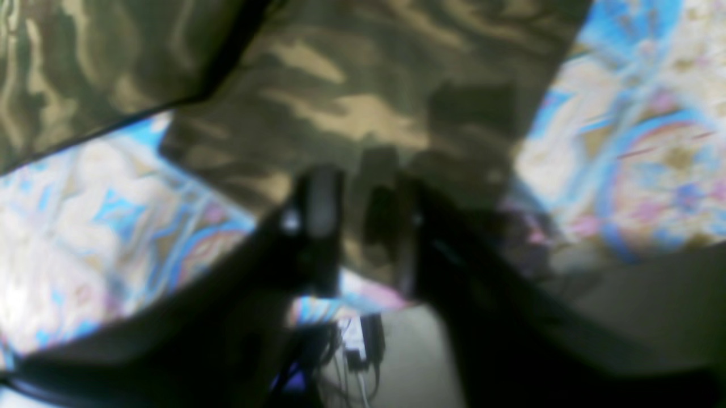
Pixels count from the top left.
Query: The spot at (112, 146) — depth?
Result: 0.170 m.
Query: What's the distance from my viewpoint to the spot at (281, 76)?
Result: 0.155 m.
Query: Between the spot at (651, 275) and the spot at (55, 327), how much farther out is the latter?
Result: 0.043 m.
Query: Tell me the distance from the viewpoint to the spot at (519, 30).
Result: 0.143 m.
